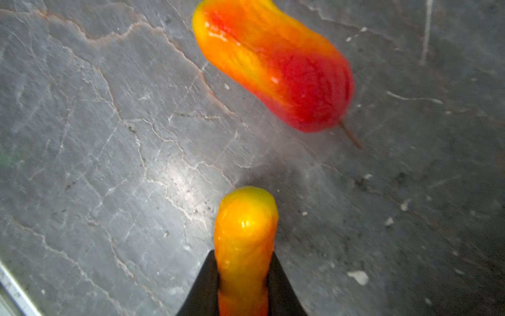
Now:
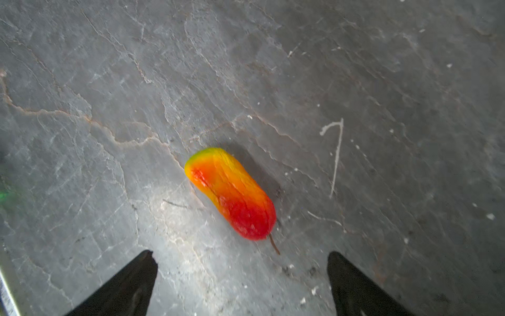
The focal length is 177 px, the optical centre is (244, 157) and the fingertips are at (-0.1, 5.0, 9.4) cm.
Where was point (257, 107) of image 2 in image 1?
out of view
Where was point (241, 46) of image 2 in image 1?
out of view
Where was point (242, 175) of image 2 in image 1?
[290, 18]
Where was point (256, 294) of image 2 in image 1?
[321, 222]
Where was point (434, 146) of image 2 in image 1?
out of view
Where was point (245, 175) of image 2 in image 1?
[296, 20]
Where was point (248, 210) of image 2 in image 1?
[313, 65]
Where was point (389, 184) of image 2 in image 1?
out of view
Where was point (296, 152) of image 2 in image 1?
[361, 1]
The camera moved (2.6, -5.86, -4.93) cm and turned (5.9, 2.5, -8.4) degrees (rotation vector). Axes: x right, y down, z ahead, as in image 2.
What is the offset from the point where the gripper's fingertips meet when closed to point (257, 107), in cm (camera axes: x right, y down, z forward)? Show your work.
Same point in image 1: out of view, so can't triangulate
Estimated depth ≈ 16.3 cm
Right of the camera ≈ 1.2 cm
Down from the camera ≈ -4.3 cm
Offset = (right, down, depth) − fingertips = (1.2, -4.3, 16.3) − (-0.1, 5.0, 9.4) = (1.3, -9.3, 6.9) cm
Would the fingertips close on that exact spot? no
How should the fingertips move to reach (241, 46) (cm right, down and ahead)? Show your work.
Same point in image 1: out of view, so can't triangulate
Estimated depth ≈ 16.5 cm
Right of the camera ≈ -0.3 cm
Down from the camera ≈ -9.7 cm
Offset = (right, down, depth) − fingertips = (-0.3, -9.7, 16.5) − (-0.1, 5.0, 9.4) = (-0.2, -14.7, 7.1) cm
Would the fingertips close on that exact spot? no
